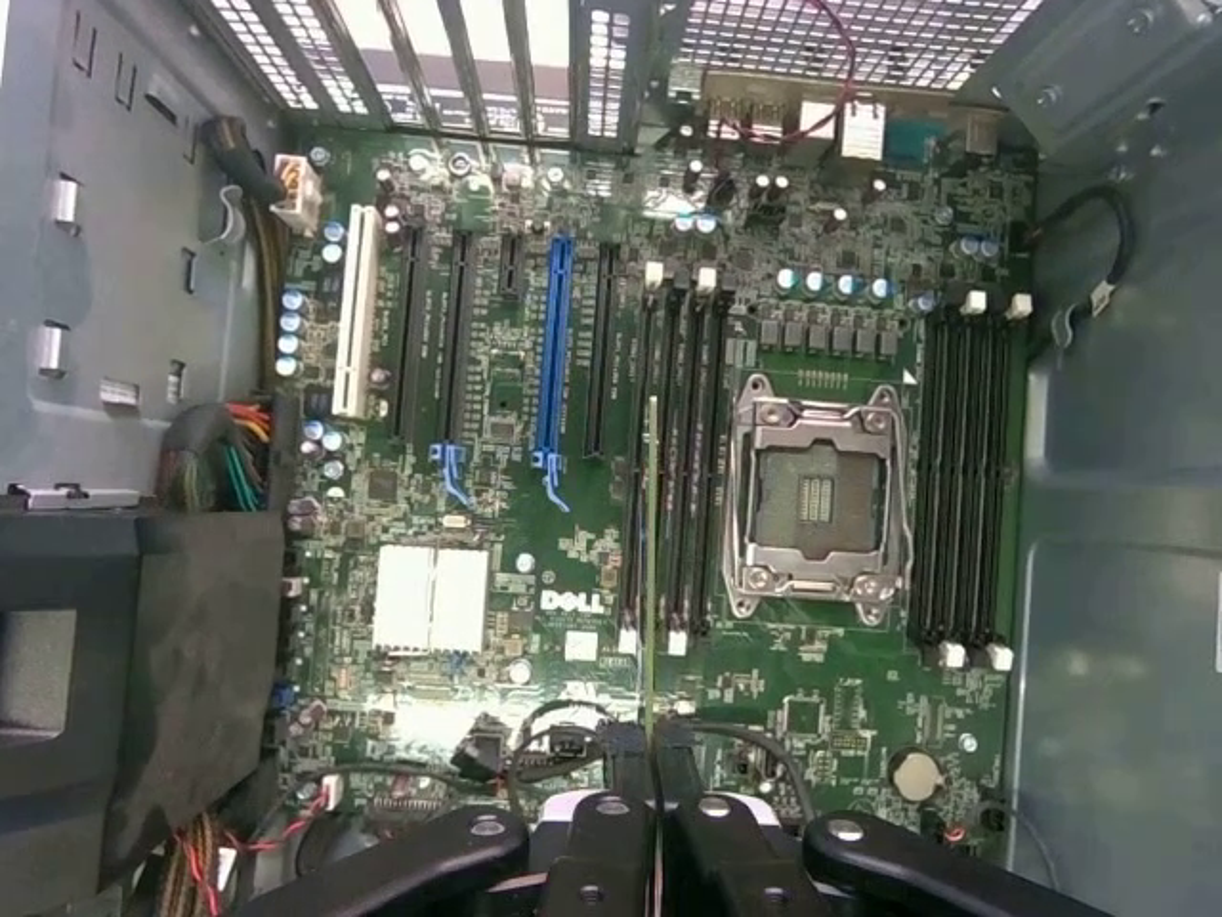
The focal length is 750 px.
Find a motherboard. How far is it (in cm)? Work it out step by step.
Pixel: (493, 319)
Edges: (300, 459), (1017, 490)
Apparent span = √((1017 - 300)² + (490 - 459)²) = 718 px
Real span ≈ 30.7 cm
Distance from the camera = focal length × real span / apparent span = 750 × 30.7 / 718 = 32.1 cm
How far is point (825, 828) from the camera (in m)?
0.093
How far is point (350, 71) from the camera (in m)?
0.277
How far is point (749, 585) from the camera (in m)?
0.316
